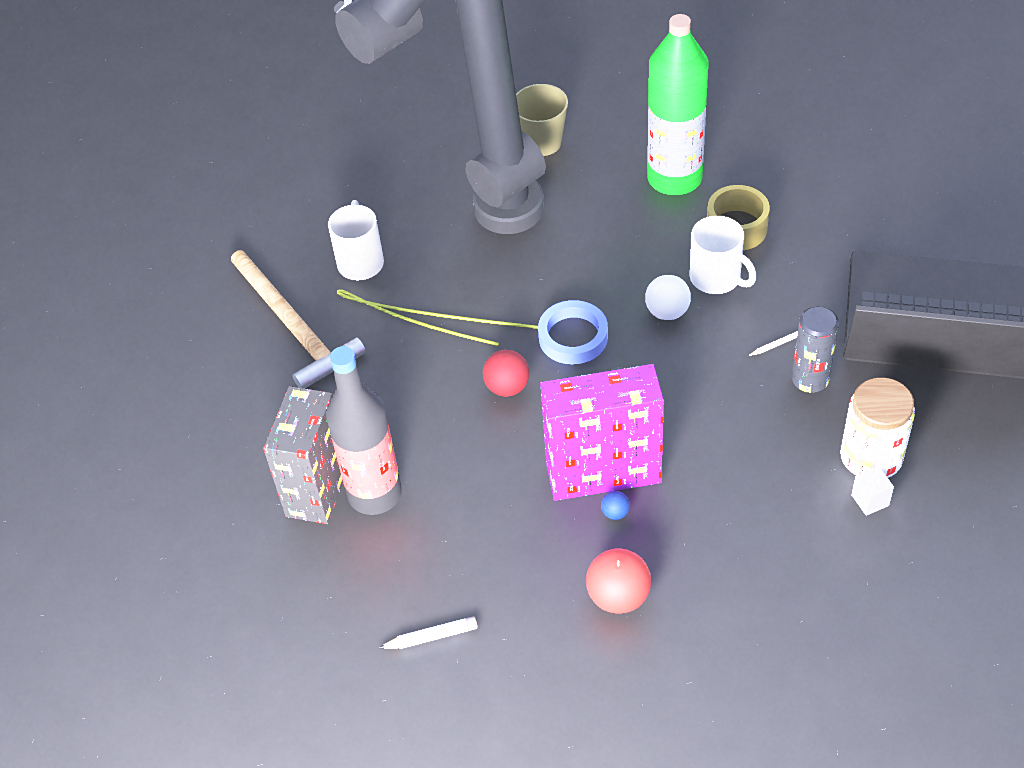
The jar at (878, 426) is how far from the camera? Give it in metres.
1.98 meters
The box at (603, 431) — depth? Give it in metres.
1.98 meters
Depth to the spot at pixel (383, 270), please. Give it in metres.
2.37 meters
What's the distance to the hammer at (293, 324) from the camera position? Give it in metres.
2.28 meters
Say the depth of the spot at pixel (592, 235). Give it in metres.
2.39 meters
What's farther from the viewpoint: the spot at pixel (737, 693) or the spot at pixel (660, 47)?
the spot at pixel (660, 47)
Depth estimate for the spot at pixel (673, 133), please. Give it in metres.
2.32 meters
Estimate the distance between the camera and the spot at pixel (954, 358). Give it in metres.
2.14 meters
